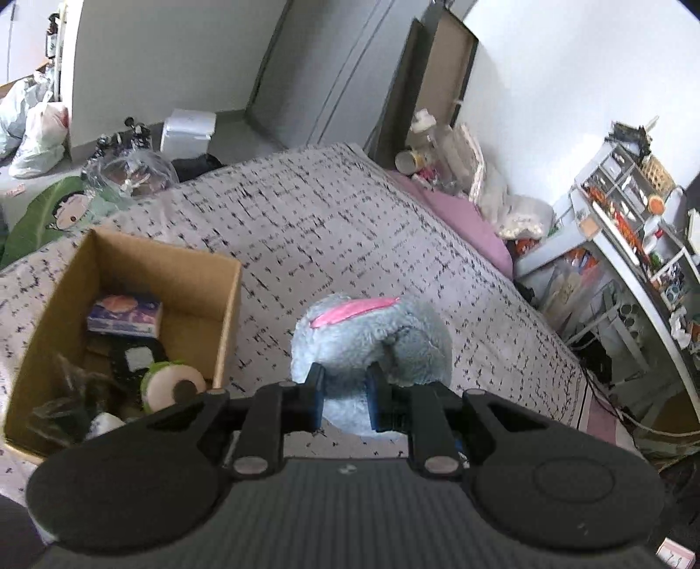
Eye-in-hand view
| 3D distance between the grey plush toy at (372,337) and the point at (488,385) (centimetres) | 33.0 |
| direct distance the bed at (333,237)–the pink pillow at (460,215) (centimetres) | 35.4 |
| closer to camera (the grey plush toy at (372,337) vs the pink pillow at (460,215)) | grey plush toy |
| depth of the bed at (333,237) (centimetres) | 47.4 |
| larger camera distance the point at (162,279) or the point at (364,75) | point at (364,75) |
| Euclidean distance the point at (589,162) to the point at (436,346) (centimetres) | 93.8 |
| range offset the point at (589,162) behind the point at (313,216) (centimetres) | 21.2 |
